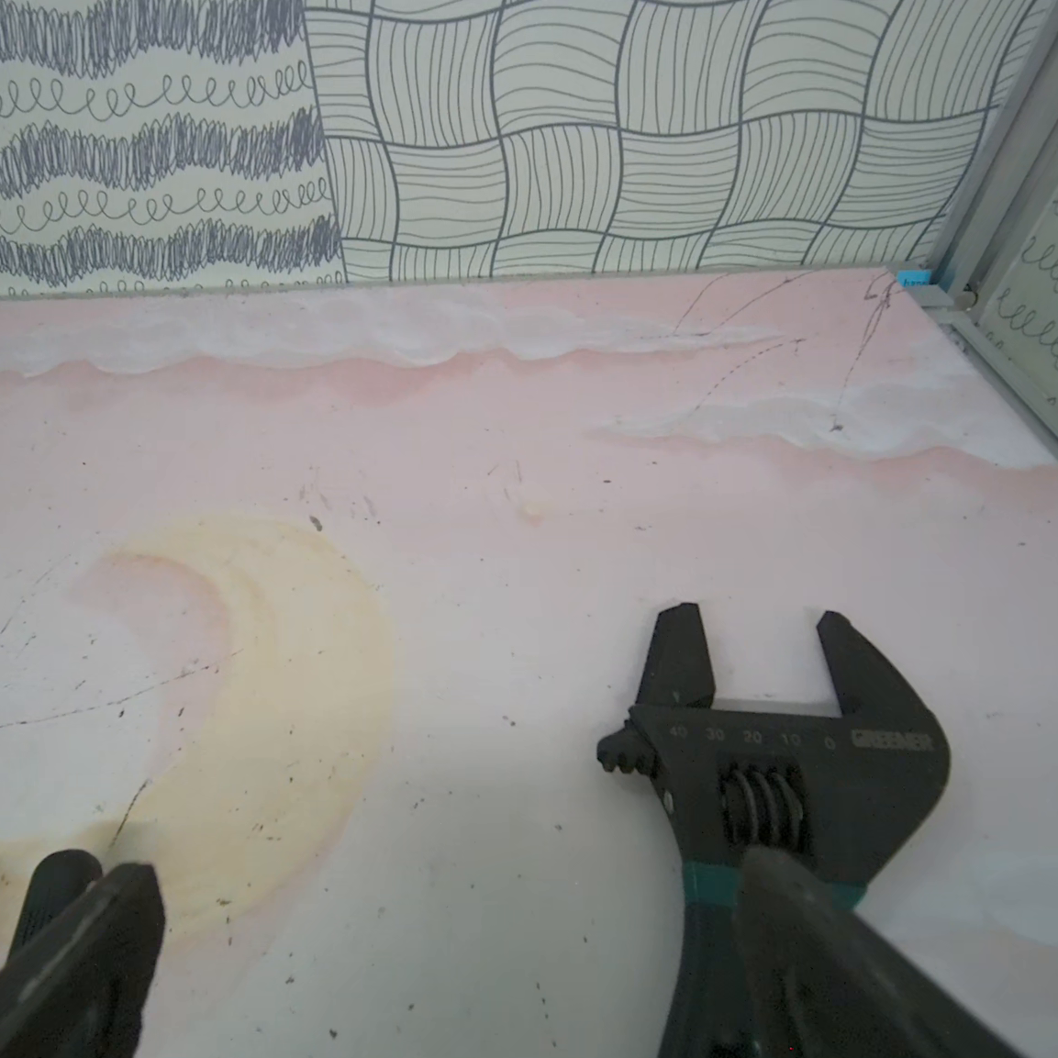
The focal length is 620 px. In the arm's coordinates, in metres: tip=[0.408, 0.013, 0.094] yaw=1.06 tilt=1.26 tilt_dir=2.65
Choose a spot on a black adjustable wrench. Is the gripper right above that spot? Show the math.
Black adjustable wrench: at (814, 785)
Spot straight below the gripper: (457, 1009)
Gap right in the picture ~ 0.096 m
Gap up in the picture ~ 0.043 m
Picture right, in the arm's axes = (cos(yaw), sin(yaw)) = (cos(1.06), sin(1.06)) = (0.489, 0.872)
Picture up, in the arm's axes = (-sin(yaw), cos(yaw)) = (-0.872, 0.489)
Move = gap right * picture right + gap up * picture up = 0.096 * (0.489, 0.872) + 0.043 * (-0.872, 0.489) = (0.009, 0.105) m
Goal = tip + move = (0.408, 0.013) + (0.009, 0.105) = (0.417, 0.118) m
Length of the move = sqrt(0.009**2 + 0.105**2) = 0.105 m
Lined up (within 0.02 m)? 0.105 >= 0.02, so no
